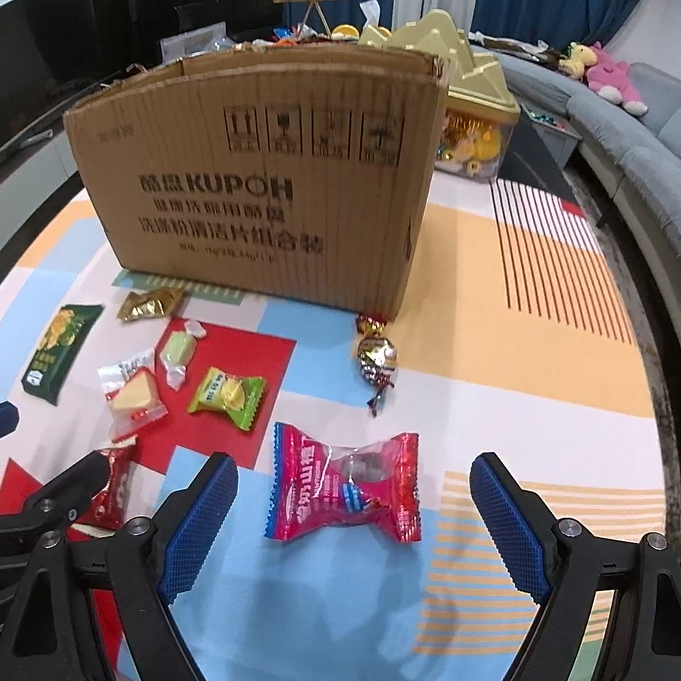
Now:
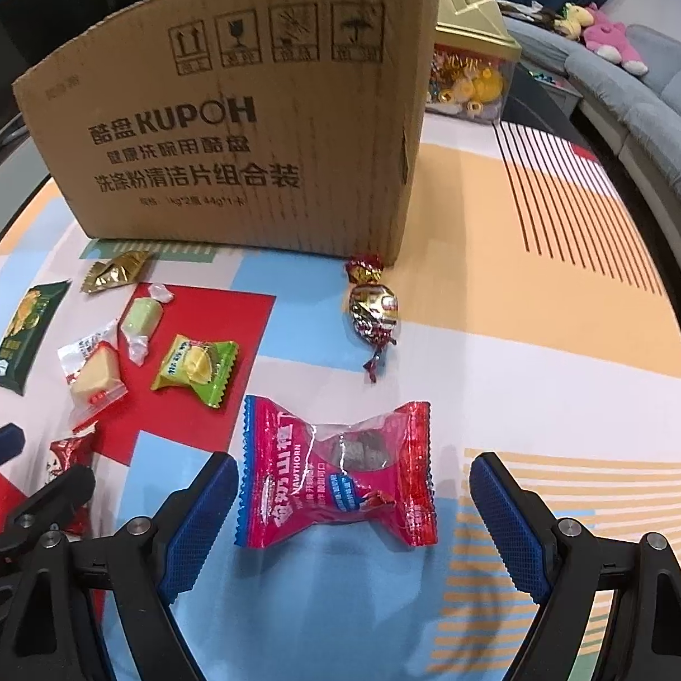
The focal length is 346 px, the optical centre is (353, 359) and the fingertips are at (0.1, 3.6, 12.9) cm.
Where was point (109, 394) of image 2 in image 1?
[150, 413]
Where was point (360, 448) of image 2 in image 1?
[364, 465]
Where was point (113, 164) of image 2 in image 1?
[159, 210]
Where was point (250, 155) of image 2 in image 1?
[285, 225]
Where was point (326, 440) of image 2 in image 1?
[338, 458]
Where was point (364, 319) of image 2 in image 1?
[369, 366]
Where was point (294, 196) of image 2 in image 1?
[318, 261]
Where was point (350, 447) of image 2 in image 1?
[356, 464]
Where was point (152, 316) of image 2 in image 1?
[188, 349]
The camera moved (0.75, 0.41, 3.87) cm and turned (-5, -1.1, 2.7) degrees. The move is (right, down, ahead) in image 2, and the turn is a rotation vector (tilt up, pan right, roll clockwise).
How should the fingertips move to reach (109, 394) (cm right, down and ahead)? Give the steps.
Same point in image 1: (150, 413)
Lens distortion: too large to triangulate
Estimated depth: about 13.6 cm
Right of the camera: about -11.8 cm
Down from the camera: about 1.7 cm
From the fingertips = (right, down, depth) - fingertips = (-11.8, 1.7, 13.6) - (0.1, 3.6, 12.9) = (-11.9, -1.9, 0.7) cm
Is that point where the fingertips would close? no
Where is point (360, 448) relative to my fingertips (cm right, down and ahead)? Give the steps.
Same point in image 1: (364, 465)
Lens distortion: too large to triangulate
Estimated depth: about 11.5 cm
Right of the camera = (x - centre x) * depth / focal length = (360 - 353) * 11.5 / 346 = 0.2 cm
Down from the camera = (y - centre y) * depth / focal length = (448 - 359) * 11.5 / 346 = 3.0 cm
From the fingertips = (right, down, depth) - fingertips = (0.2, 3.0, 11.5) - (0.1, 3.6, 12.9) = (0.1, -0.6, -1.4) cm
Is that point where the fingertips would close? yes
